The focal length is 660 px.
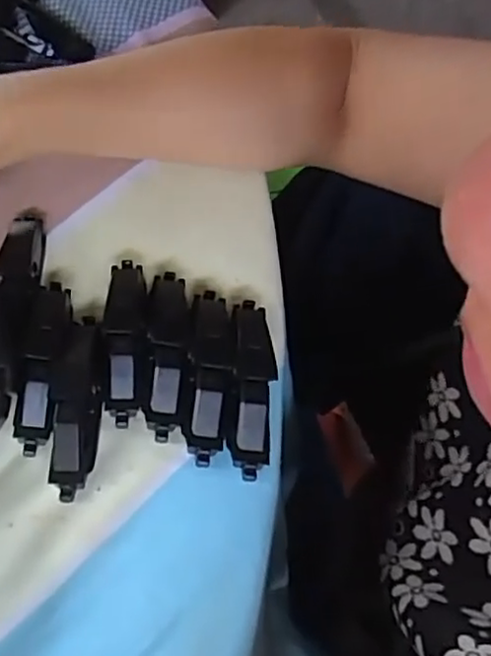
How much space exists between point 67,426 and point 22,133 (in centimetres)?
13.9

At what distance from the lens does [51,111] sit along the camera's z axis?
29.8 centimetres

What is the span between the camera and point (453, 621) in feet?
0.934

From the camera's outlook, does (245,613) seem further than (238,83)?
No

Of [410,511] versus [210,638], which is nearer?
[210,638]

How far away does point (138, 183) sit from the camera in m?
0.354

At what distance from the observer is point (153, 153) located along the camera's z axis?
34.0cm

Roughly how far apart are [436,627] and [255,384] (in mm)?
115

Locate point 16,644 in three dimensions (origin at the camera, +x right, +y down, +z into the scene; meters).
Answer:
(-0.087, 0.118, 0.253)

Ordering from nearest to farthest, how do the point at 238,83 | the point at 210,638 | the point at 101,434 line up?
the point at 210,638
the point at 101,434
the point at 238,83

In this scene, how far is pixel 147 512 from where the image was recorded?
28.0cm

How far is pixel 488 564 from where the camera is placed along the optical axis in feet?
1.027

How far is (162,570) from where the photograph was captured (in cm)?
27.1

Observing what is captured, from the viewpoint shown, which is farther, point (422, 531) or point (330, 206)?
point (330, 206)

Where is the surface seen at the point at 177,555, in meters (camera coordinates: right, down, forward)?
(-0.029, 0.090, 0.275)

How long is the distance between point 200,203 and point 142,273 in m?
0.059

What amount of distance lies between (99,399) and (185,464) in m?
0.047

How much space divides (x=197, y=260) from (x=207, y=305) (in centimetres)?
3.3

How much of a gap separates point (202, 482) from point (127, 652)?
6.8 cm

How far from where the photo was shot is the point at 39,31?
1.261ft

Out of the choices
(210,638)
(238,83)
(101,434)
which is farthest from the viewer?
(238,83)

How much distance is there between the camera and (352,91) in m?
0.342

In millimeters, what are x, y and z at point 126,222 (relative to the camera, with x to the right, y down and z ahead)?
(-65, -58, 346)
